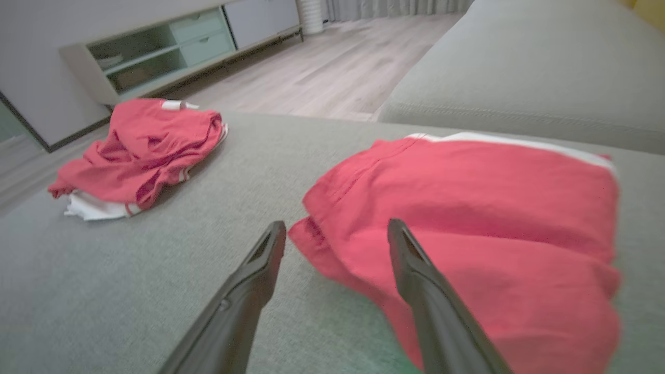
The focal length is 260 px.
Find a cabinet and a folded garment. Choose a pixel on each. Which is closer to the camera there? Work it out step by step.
Cabinet: at (172, 47), depth ≈ 169.1 cm
Folded garment: at (467, 208), depth ≈ 14.1 cm
Comparison: 14.1 < 169.1
Answer: folded garment
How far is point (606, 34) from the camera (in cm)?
52.1
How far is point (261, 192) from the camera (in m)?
0.26
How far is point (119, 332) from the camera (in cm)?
18.1
